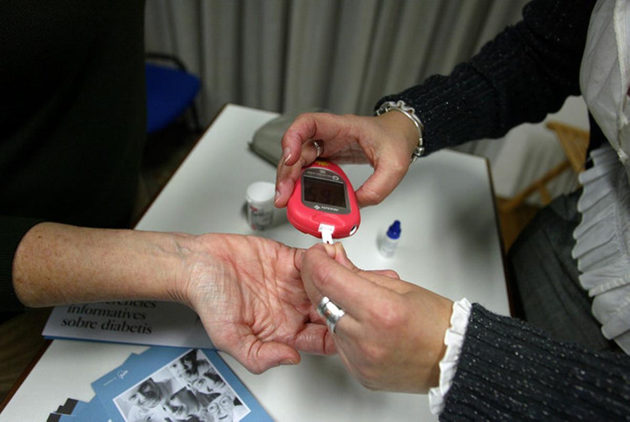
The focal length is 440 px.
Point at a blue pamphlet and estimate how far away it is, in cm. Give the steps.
Position in the image: (176, 388)
Edge pixels: (92, 383), (251, 393)
Span in pixels = sqrt((251 - 92)^2 + (393 - 383)^2) = 159 px
Physical span ≈ 12.9 cm
Distance from the camera = focal length * physical span / span in pixels = 440 * 12.9 / 159 = 35.7 cm
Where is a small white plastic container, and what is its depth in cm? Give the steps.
Position in the image: (260, 204)
Edge pixels: (259, 229), (261, 182)
Span in pixels = sqrt((261 - 259)^2 + (229 - 182)^2) = 47 px
Physical span ≈ 5.1 cm
Distance from the camera = focal length * physical span / span in pixels = 440 * 5.1 / 47 = 47.7 cm
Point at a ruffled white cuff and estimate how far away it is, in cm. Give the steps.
Position in the image: (451, 353)
Edge pixels: (434, 413), (465, 298)
Span in pixels = sqrt((465 - 434)^2 + (413 - 298)^2) = 119 px
Physical span ≈ 8.0 cm
Distance from the camera = focal length * physical span / span in pixels = 440 * 8.0 / 119 = 29.6 cm
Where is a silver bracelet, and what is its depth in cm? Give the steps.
Position in the image: (411, 117)
Edge pixels: (391, 101), (424, 154)
Span in pixels = sqrt((424 - 391)^2 + (154 - 101)^2) = 62 px
Physical span ≈ 6.7 cm
Distance from the camera = focal length * physical span / span in pixels = 440 * 6.7 / 62 = 47.5 cm
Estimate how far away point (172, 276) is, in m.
0.362
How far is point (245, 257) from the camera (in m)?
0.390
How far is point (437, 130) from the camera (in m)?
0.466
